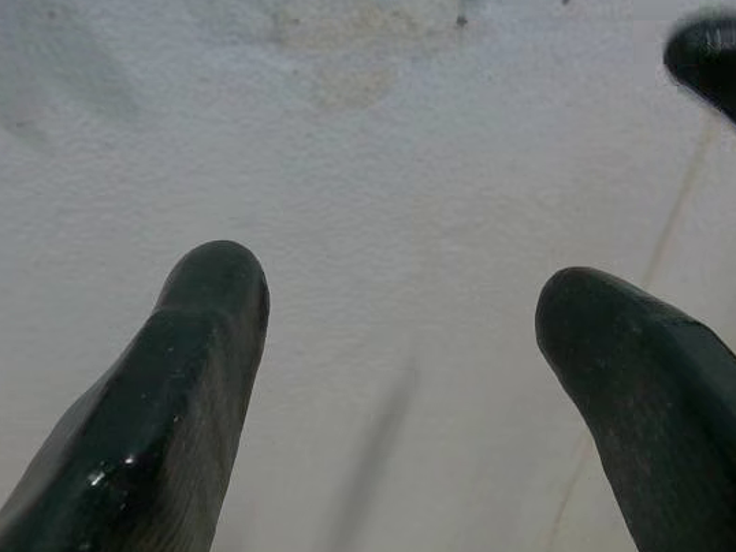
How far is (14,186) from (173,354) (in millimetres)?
195

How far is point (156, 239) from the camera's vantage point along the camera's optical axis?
9.85 inches

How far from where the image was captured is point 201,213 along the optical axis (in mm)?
250

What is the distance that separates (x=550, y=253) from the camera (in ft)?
1.13

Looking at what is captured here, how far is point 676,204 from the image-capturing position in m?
0.36

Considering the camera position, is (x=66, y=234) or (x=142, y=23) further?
(x=66, y=234)

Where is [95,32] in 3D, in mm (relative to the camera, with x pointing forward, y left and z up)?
(196, 97, 87)

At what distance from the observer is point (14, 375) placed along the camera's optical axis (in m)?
0.27

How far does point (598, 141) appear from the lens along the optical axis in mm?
303

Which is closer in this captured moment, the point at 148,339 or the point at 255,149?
the point at 148,339

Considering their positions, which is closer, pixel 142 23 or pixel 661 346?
pixel 661 346

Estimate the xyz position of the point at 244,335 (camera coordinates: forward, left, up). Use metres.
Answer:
(0.086, 0.019, -0.009)

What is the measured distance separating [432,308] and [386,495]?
185 mm

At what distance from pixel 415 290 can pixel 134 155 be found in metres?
0.17

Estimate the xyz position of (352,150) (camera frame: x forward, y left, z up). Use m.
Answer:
(0.257, 0.007, 0.058)

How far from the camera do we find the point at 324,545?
45.6cm

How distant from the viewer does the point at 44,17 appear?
0.619ft

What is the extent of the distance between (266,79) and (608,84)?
17.6 centimetres

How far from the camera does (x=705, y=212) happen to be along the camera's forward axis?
37.1cm

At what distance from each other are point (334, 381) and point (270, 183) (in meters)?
0.14

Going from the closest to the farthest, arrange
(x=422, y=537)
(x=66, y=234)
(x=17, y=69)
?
(x=17, y=69), (x=66, y=234), (x=422, y=537)

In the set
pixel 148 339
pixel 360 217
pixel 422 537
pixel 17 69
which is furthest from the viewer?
pixel 422 537

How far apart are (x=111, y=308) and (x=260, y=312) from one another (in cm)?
19.4
